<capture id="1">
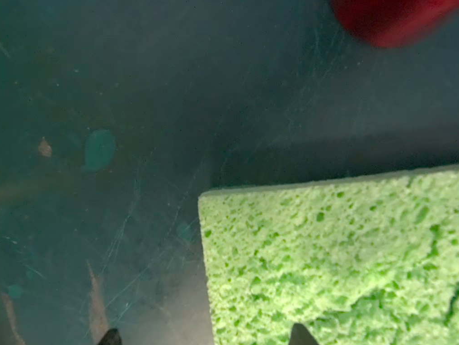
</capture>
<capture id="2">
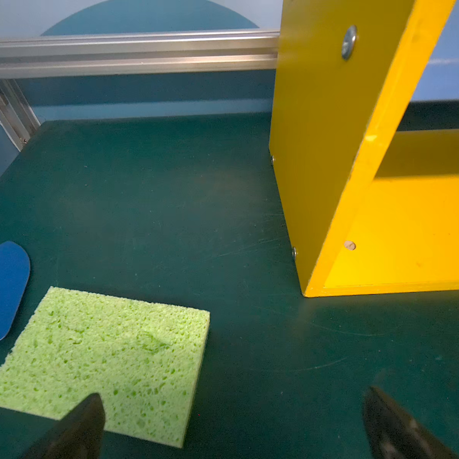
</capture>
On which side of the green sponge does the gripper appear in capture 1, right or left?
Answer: left
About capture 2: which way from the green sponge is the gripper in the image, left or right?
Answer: right
